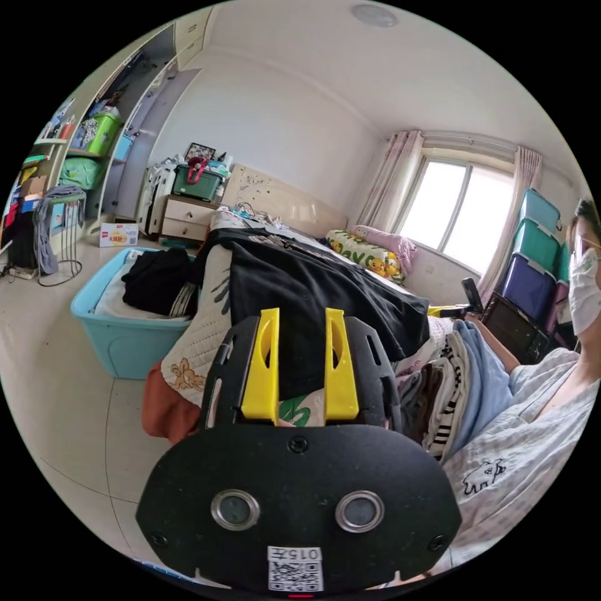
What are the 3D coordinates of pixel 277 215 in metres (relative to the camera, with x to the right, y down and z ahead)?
(-0.454, -1.551, 2.717)

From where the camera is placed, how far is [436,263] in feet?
6.513

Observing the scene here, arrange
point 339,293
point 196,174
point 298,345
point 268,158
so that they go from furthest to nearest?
point 268,158 > point 196,174 > point 339,293 > point 298,345

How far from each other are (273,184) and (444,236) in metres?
2.863

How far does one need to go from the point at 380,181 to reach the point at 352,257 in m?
1.967

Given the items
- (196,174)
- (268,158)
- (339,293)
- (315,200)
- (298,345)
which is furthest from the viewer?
(315,200)

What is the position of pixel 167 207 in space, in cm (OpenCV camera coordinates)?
(-158.6, -114.8, 146.3)

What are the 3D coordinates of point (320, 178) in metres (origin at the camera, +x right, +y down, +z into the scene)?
(0.293, -2.388, 2.742)

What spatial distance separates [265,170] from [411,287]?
293.0 cm

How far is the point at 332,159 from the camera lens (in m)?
2.599

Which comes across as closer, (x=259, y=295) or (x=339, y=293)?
(x=259, y=295)

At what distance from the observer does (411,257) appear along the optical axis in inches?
86.05

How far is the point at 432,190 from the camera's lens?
216.6cm

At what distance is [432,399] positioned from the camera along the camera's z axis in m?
0.387

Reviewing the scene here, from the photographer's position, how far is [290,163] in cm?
240.4

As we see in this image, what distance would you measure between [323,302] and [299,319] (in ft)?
0.190

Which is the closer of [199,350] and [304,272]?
[199,350]

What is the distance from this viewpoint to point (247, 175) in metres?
2.203

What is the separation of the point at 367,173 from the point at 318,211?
145.9 cm

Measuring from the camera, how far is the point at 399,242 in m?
1.950

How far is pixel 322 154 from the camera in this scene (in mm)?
2479

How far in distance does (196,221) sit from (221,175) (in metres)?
0.736
